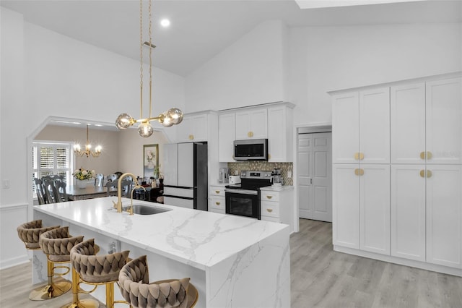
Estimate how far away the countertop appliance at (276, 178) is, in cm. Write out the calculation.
Edges: (276, 167), (278, 186)
True size ≈ 36.5 cm
Apparent size = √((278 - 276)² + (186 - 167)²) = 19 px
Focal length ≈ 260 px
Depth = focal length · true size / apparent size = 260 · 36.5 / 19 = 499.5 cm
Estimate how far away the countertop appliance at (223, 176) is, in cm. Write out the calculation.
Edges: (224, 167), (223, 183)
True size ≈ 34.6 cm
Apparent size = √((224 - 223)² + (183 - 167)²) = 16 px
Depth = focal length · true size / apparent size = 260 · 34.6 / 16 = 562.2 cm
